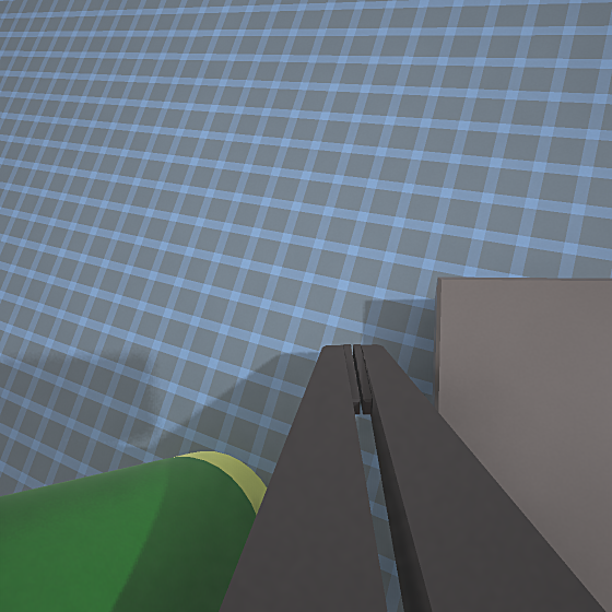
Depth estimate for the block at (536, 403), please.
about 3.6 in

Order point (225, 62) and point (248, 432) by distance to the camera: which is closest?
point (248, 432)

Which one's further back, point (98, 259) or point (609, 19)?
point (98, 259)

Guess how far point (558, 161) is from the lens.
about 5.0 in

How far away from the viewer does point (97, 315) sit?
about 6.5 in

Find the distance between point (204, 425) and the camera.
about 5.5 in

How far apart are point (97, 315) and the block at (536, 403) in real space, point to point?
about 6.4 in

